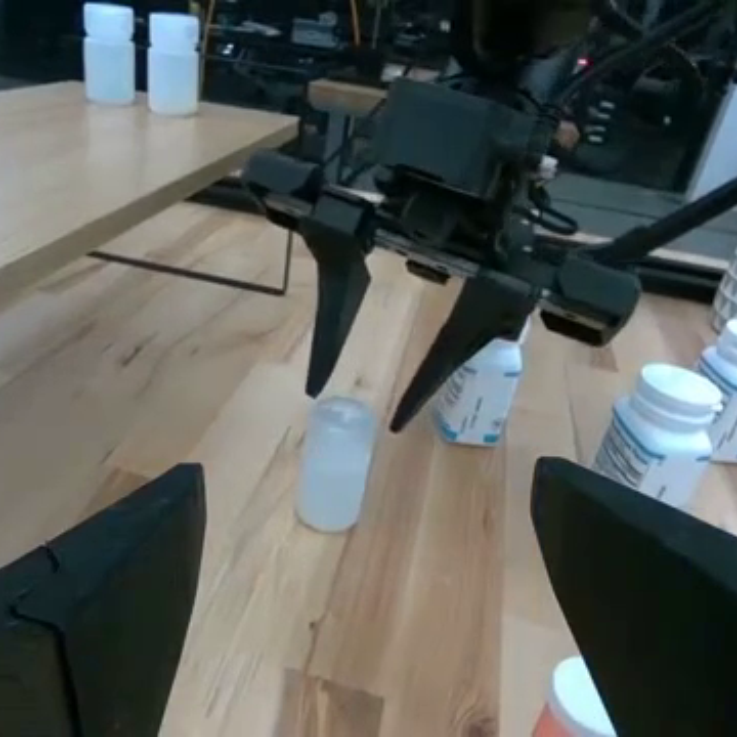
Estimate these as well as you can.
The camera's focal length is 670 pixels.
fingers to the pale translucent bottle at (342, 418) how far
A) 37.2 centimeters
B) 19.8 centimeters
C) 10.6 centimeters
B
